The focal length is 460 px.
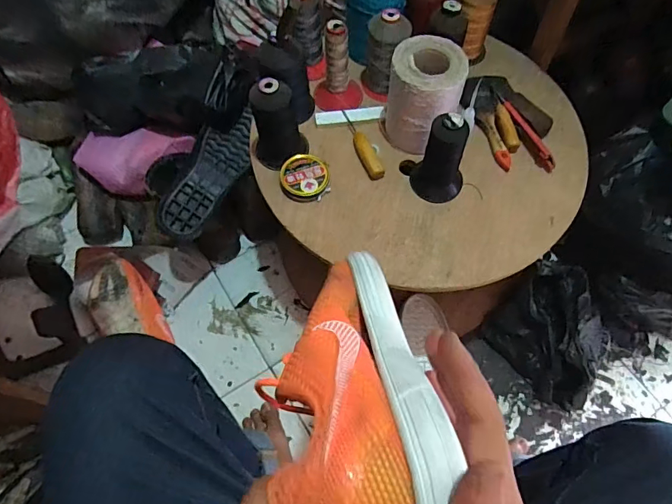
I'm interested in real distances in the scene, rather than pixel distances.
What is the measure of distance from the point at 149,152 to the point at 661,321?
3.489 feet

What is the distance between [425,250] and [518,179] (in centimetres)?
19.5

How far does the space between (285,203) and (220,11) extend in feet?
2.03

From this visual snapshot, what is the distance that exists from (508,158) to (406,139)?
15.8 cm

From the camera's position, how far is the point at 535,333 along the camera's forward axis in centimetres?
80.6

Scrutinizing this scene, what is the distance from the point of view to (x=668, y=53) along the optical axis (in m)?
0.80

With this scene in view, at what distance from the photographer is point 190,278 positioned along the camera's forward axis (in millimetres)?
975

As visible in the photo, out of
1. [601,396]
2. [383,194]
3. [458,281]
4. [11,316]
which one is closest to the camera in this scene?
[458,281]

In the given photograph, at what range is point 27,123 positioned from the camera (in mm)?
1013

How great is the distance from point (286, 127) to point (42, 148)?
653mm

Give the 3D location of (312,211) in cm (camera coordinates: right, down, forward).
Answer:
(-3.3, -5.9, 67.3)

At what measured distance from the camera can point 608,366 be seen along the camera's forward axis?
86.4 centimetres

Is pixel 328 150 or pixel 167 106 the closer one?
pixel 328 150

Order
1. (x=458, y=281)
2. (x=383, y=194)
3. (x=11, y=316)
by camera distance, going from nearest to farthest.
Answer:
(x=458, y=281) → (x=383, y=194) → (x=11, y=316)

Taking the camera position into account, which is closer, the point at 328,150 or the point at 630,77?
the point at 328,150

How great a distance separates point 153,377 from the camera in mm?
473

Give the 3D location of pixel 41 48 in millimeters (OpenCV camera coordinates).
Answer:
(-556, -387, 925)

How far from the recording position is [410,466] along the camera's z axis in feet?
0.67

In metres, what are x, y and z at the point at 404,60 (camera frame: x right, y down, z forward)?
(0.094, -0.259, 0.613)

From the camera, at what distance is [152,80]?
0.86 m

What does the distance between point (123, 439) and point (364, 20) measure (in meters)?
0.63

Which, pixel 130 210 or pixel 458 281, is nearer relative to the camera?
pixel 458 281

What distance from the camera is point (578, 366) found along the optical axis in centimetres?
73.8
